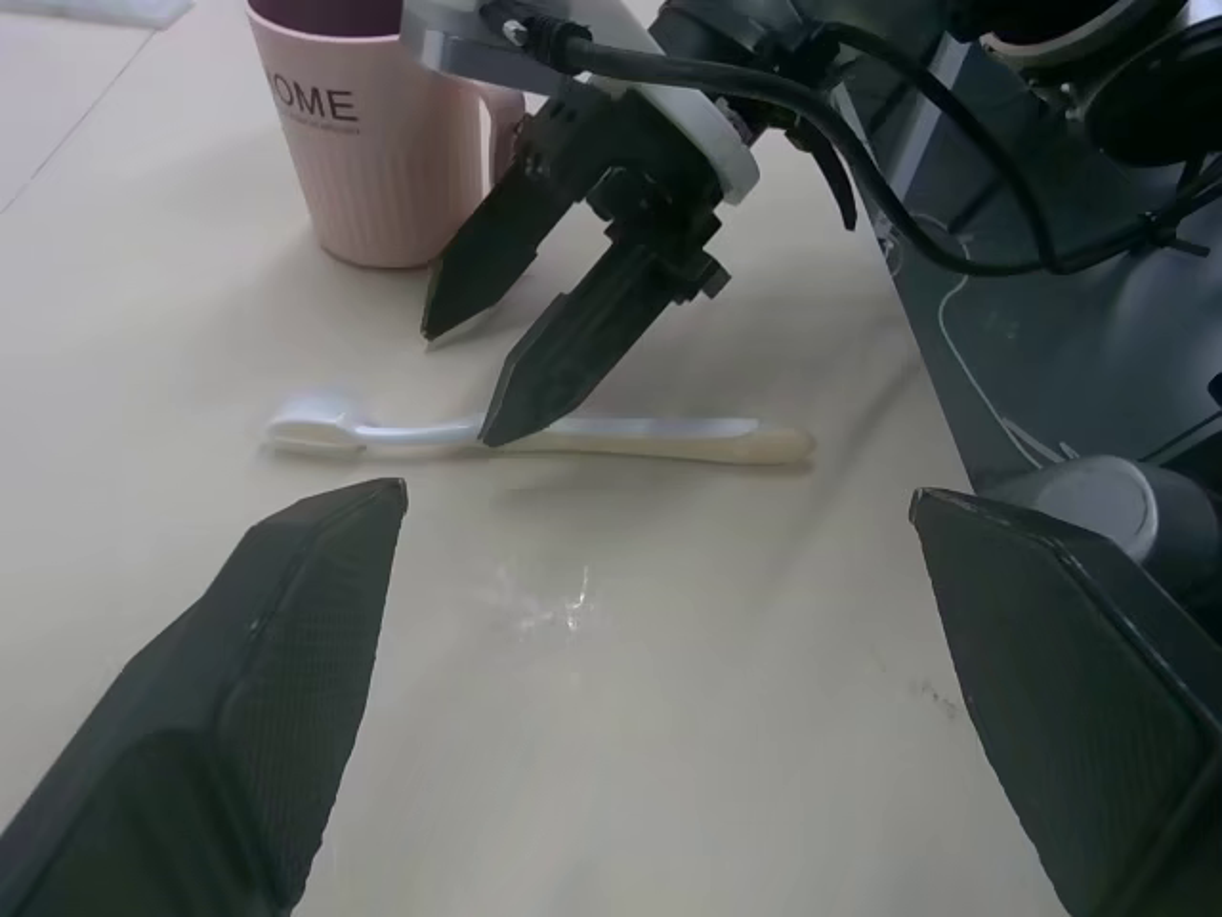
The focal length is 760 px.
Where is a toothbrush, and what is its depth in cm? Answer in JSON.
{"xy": [611, 438], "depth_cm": 25.8}
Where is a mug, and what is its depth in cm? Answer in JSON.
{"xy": [373, 161], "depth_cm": 26.5}
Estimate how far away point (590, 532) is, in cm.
24.5
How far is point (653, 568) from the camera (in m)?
0.24
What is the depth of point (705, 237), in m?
0.22
